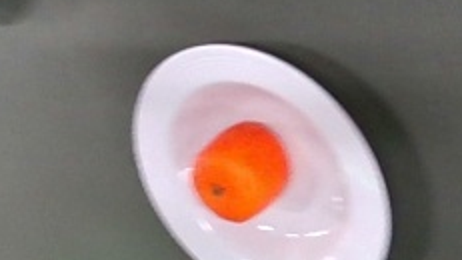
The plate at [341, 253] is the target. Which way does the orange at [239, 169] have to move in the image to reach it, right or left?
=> right
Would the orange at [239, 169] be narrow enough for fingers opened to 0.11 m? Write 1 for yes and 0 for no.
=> 1
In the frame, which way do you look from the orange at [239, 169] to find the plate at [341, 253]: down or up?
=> down
